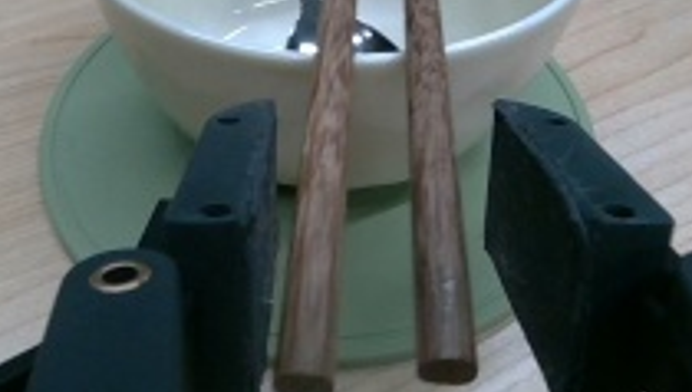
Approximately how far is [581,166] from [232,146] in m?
0.041

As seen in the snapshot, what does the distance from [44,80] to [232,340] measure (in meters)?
0.174

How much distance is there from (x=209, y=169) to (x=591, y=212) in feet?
0.137

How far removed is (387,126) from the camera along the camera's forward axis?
14.3 centimetres

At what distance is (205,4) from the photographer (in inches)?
8.22

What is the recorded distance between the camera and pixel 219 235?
7.3cm

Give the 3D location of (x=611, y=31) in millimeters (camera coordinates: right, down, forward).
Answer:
(93, -58, 251)

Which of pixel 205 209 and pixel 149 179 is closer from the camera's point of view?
pixel 205 209

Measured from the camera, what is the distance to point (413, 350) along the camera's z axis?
0.165 meters

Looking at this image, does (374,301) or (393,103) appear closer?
(393,103)

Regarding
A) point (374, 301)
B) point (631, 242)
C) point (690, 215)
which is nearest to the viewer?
point (631, 242)

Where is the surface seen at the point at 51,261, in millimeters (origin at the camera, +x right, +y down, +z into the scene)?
(-74, 16, 178)

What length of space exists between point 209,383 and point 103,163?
0.425ft

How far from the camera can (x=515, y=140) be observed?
3.63 inches

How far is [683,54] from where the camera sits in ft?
0.804

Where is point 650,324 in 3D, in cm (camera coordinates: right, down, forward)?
(3.1, 1.3, 7.6)

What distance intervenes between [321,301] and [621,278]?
0.102 feet

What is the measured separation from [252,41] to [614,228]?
15.8 centimetres

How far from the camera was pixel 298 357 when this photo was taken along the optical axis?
67 millimetres

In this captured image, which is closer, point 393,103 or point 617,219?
point 617,219

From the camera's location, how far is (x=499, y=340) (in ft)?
0.562

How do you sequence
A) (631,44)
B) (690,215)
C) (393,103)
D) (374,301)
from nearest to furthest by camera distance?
(393,103)
(374,301)
(690,215)
(631,44)

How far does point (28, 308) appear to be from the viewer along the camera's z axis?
169 mm
